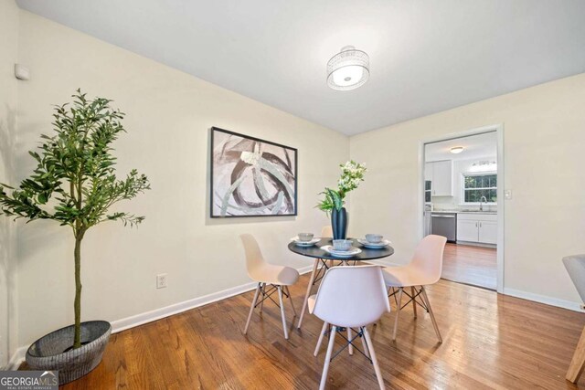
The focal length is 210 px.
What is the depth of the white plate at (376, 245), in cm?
190.3
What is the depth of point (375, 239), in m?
1.948
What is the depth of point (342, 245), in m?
1.648
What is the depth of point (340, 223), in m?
1.978
